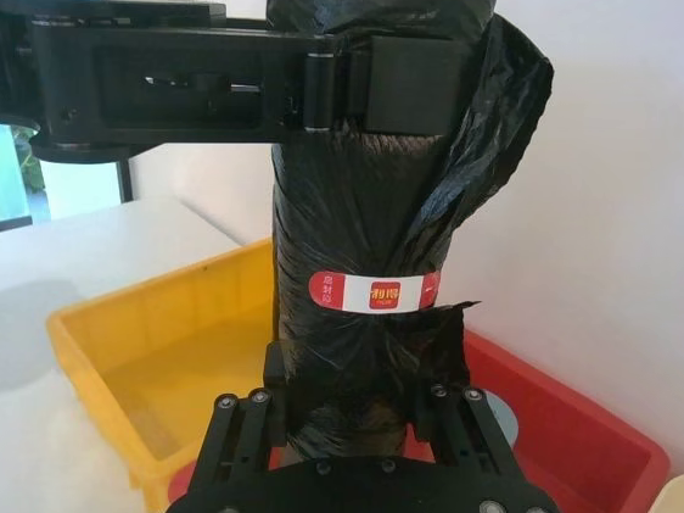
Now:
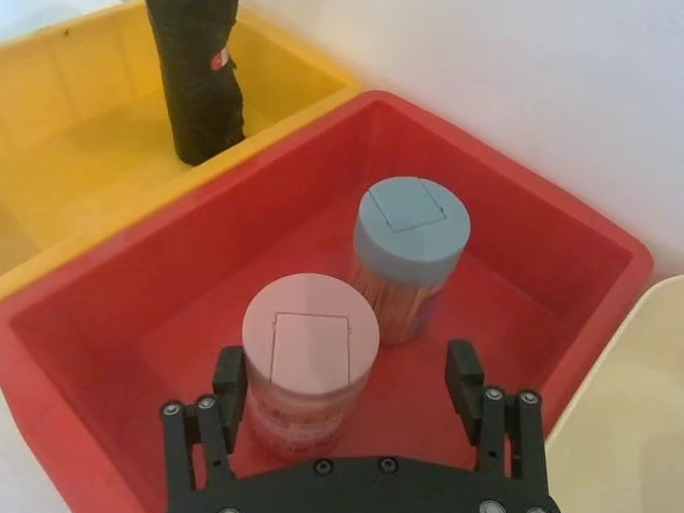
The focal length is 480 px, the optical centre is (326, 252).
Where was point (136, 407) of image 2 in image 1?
out of view
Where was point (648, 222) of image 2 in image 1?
[659, 427]
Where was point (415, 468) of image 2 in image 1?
on the gripper
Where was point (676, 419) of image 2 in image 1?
out of view
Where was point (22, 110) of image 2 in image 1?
[165, 320]
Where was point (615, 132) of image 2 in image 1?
[618, 354]
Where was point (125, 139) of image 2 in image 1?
[234, 343]
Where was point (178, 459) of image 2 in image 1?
on the gripper
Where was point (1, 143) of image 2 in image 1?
[144, 343]
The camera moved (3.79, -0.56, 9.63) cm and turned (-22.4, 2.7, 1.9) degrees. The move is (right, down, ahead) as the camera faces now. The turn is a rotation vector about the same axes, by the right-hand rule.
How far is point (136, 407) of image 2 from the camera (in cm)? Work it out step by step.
Match in image 1: out of view, so can't triangulate
Depth ~ 23.7 cm
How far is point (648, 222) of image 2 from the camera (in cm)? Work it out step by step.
Match in image 1: (659, 427)
Lens distortion: small
With the camera's turn undone = (659, 427) rotated by (22.4, -2.7, -1.9) degrees = (612, 220)
Disparity in x = 612 - 648 = -36 px
Pixels from centre = 612 - 326 = 286 px
Depth = (focal length * move right - pixels from centre * move ahead) / disparity = (480 * 3.79 - 286 * 9.63) / (-36) = (1819.2 - 2754.18) / (-36) = -934.98 / (-36) = 26.0 cm
